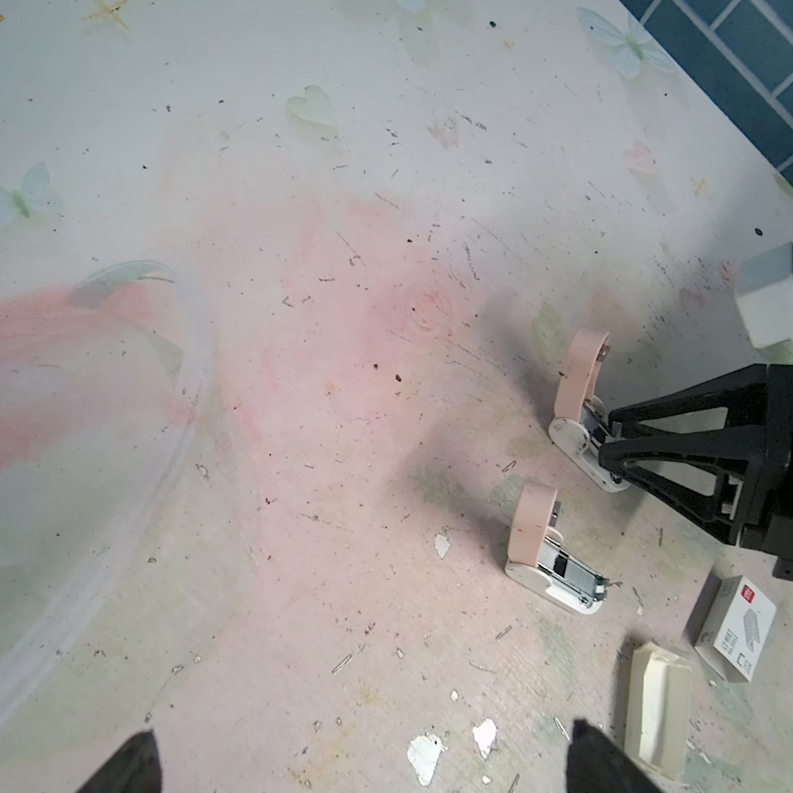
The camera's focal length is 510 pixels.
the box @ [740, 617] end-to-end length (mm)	60
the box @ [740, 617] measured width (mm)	39
